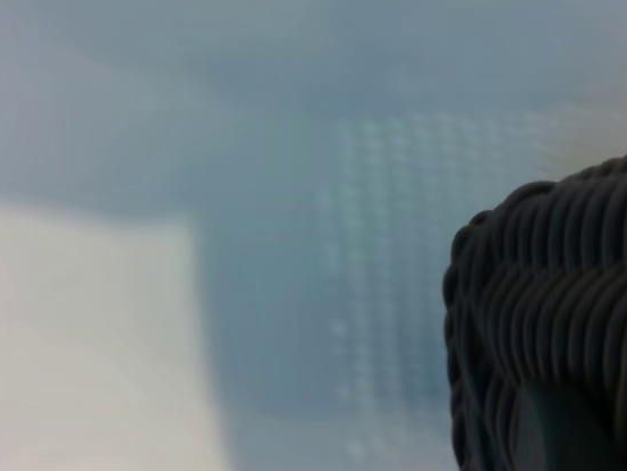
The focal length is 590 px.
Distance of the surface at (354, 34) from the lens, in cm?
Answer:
20.8 cm.
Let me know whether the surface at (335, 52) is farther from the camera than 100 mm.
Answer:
Yes.
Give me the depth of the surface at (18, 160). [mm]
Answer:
170 mm.
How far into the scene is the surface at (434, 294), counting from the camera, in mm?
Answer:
216 mm.
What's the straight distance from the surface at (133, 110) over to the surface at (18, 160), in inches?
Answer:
1.4 in.
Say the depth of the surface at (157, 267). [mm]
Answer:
185 mm.
